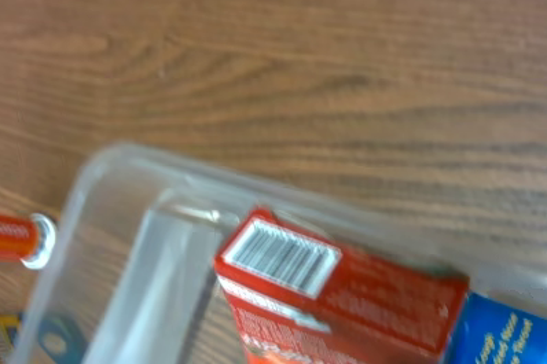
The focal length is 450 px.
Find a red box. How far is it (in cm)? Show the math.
Location: (342, 315)
Edge pixels: (220, 283), (437, 358)
Apparent size = √((437 − 220)² + (358 − 283)²) = 230 px
True size ≈ 7.3 cm
Depth = focal length × true size / apparent size = 450 × 7.3 / 230 = 14.3 cm
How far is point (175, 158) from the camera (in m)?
0.265
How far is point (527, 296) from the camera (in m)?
0.185
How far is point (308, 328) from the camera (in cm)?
14.9
